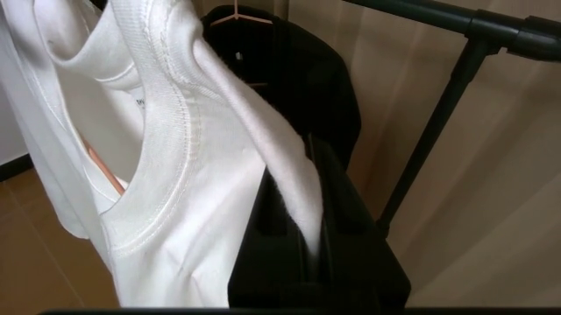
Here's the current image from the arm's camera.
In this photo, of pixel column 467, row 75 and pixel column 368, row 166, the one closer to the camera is pixel column 467, row 75.
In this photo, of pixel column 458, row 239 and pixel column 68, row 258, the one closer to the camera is pixel column 458, row 239.
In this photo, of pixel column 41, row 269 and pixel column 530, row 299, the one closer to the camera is pixel column 530, row 299.
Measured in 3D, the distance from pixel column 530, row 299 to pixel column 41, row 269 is 1.721 metres.
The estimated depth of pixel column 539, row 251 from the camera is 0.601 metres.
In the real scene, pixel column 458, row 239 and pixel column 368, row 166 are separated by 0.300 metres, point to point.
